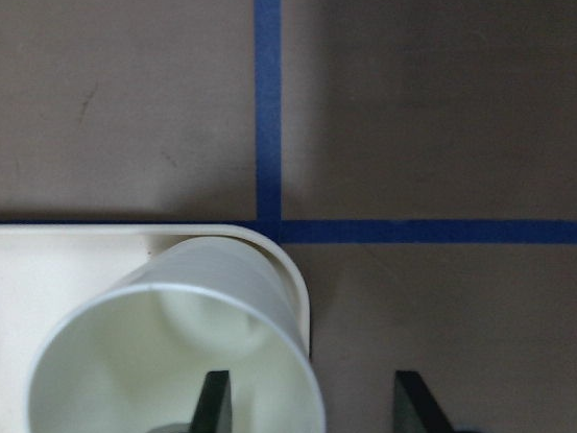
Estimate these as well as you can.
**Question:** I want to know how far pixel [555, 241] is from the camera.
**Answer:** 7.8 in

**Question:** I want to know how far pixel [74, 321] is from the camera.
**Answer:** 5.0 in

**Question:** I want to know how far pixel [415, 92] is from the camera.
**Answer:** 7.3 in

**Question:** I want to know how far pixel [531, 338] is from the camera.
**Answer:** 8.2 in

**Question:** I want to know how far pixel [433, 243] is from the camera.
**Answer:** 7.8 in

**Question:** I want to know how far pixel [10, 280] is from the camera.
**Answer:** 7.8 in

